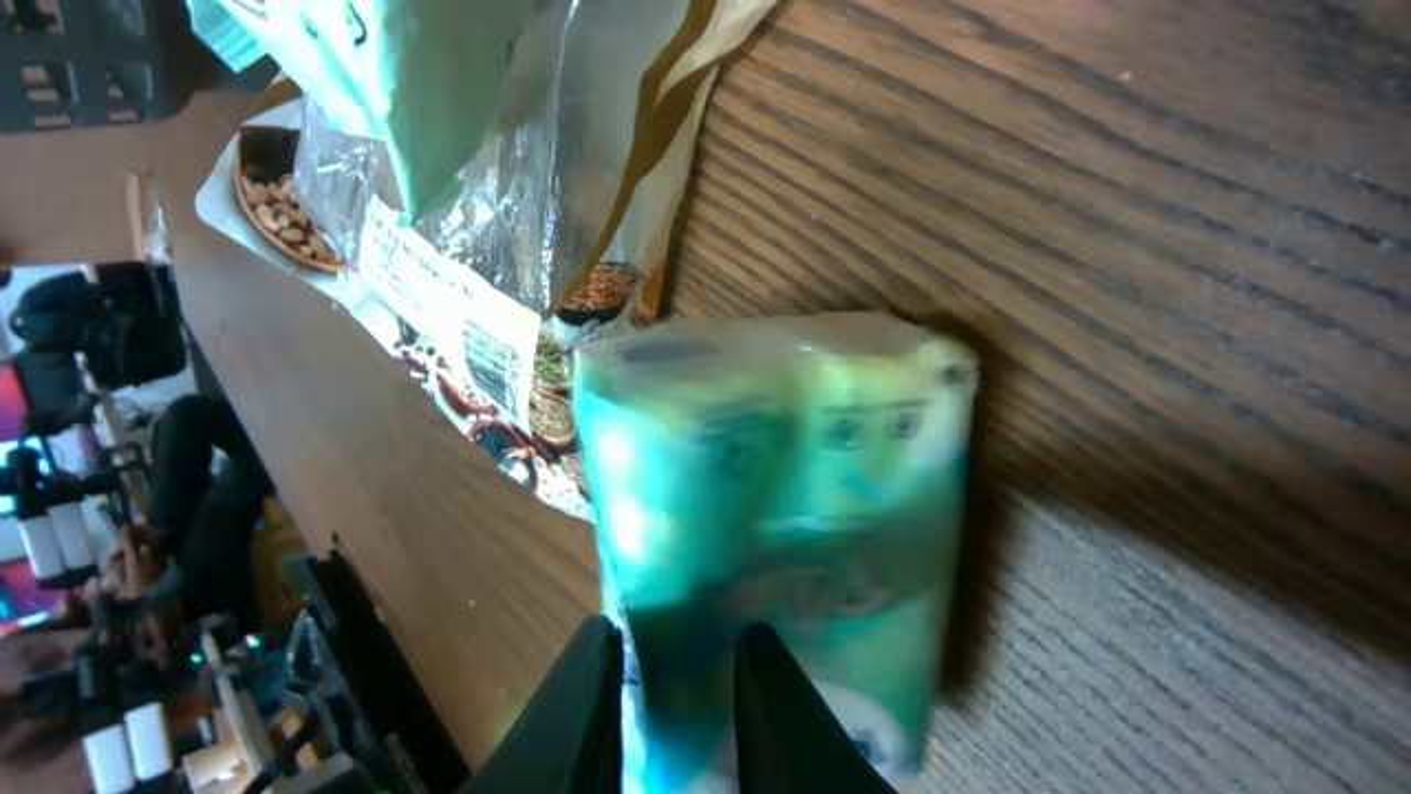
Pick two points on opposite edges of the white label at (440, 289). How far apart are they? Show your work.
Physical span: about 4.9 cm
Edge pixels: (366, 220), (533, 375)
Span in the image = sqrt((533 - 366)^2 + (375 - 220)^2) = 228 px
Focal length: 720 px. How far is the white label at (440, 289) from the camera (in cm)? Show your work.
Distance from the camera = focal length * physical span / span in the image = 720 * 4.9 / 228 = 15.5 cm
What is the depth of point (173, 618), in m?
1.47
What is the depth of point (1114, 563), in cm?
9.8
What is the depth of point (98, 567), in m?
1.84
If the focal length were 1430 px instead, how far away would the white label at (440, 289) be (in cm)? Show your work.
Distance from the camera = focal length * physical span / span in the image = 1430 * 4.9 / 228 = 30.7 cm
